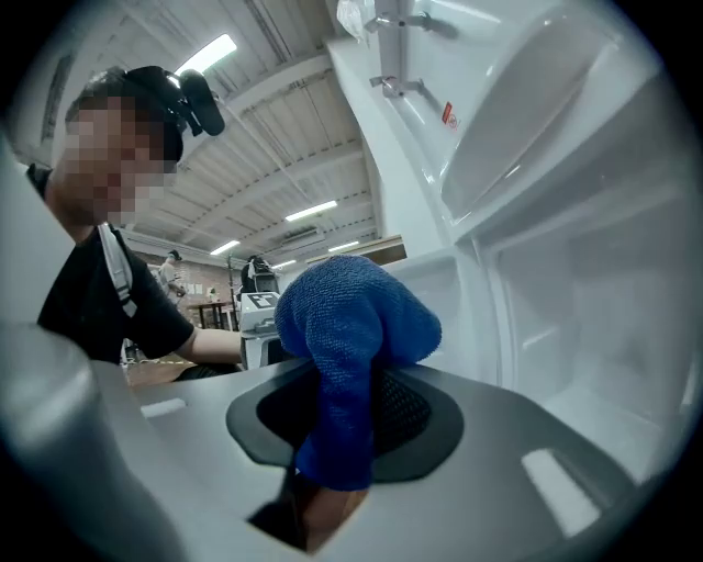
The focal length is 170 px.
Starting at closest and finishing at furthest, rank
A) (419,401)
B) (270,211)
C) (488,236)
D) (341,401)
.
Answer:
(419,401)
(341,401)
(488,236)
(270,211)

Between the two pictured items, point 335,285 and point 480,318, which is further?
point 480,318

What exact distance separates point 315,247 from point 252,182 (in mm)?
2414

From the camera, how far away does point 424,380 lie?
6.3 cm

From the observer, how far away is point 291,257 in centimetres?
477.8

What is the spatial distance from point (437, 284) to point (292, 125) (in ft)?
9.790

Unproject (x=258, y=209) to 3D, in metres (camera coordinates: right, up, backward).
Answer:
(-2.117, 1.596, -3.476)

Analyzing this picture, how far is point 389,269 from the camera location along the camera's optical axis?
0.279 metres

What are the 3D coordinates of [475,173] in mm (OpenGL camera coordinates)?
(112, 92, -114)

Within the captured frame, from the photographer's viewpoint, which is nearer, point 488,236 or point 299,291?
point 299,291

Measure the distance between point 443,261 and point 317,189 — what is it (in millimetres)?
3859

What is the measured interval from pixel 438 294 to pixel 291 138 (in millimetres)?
3131

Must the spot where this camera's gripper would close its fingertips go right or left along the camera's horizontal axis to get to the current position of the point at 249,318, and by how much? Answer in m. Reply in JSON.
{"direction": "left", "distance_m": 0.130}

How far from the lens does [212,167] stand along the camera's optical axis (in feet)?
6.753

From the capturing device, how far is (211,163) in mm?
1965

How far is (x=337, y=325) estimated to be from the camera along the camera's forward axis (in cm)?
7.8

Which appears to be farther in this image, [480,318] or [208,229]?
[208,229]

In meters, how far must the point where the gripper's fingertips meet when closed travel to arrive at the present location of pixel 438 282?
0.233

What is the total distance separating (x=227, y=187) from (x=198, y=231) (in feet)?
4.888

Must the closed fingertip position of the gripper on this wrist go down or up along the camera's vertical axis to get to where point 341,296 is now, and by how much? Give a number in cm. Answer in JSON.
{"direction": "up", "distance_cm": 4.4}

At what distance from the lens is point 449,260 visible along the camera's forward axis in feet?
0.774

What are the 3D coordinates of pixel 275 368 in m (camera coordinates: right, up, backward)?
(-0.037, -0.045, -0.073)

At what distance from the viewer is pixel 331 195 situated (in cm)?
381.2

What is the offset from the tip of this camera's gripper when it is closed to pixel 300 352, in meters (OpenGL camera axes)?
(-0.022, 0.008, 0.014)

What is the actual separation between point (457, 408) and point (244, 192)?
400.0cm

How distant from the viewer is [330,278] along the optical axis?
0.280 feet

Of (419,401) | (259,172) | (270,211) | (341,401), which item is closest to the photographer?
(419,401)
